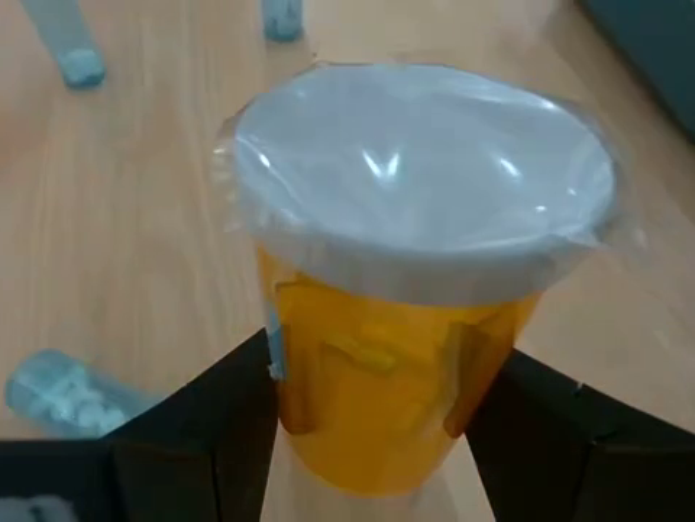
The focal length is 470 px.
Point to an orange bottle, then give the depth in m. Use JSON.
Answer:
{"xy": [410, 261], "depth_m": 0.044}

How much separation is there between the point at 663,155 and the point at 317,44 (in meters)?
0.19

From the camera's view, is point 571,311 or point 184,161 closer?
point 571,311

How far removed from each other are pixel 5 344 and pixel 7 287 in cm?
2.5

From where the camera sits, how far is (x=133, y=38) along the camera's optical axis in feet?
0.87

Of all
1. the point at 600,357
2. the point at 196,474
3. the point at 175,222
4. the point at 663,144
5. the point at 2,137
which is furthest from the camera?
the point at 663,144

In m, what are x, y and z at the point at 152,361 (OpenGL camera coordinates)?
(-0.070, -0.036, -0.163)

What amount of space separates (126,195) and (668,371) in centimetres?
22.6

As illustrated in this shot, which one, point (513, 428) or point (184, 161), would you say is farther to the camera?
point (184, 161)

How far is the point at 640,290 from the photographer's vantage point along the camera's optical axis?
0.19 m

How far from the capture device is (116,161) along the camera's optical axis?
0.21 meters

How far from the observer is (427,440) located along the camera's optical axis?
77 millimetres

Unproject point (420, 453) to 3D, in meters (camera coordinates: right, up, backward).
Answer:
(0.012, -0.033, -0.080)

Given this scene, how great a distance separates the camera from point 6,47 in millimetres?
256

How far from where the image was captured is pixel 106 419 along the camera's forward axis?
13.5 centimetres

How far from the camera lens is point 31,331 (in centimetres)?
16.6

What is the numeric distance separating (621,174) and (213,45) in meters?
0.23

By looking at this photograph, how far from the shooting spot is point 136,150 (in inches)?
8.59
